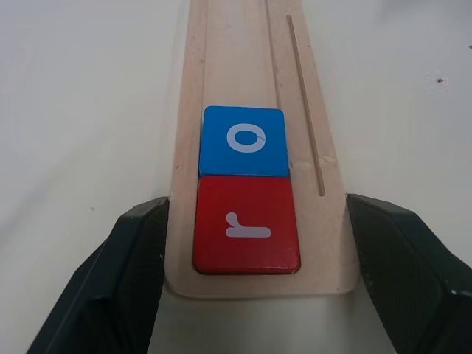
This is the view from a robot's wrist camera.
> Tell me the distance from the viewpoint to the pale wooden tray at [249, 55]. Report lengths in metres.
0.14
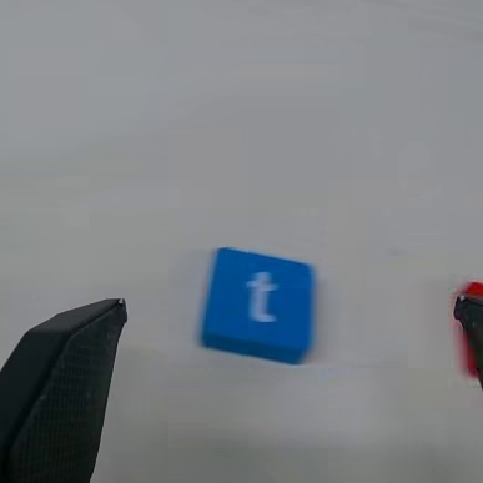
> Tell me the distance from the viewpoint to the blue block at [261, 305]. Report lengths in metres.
0.14
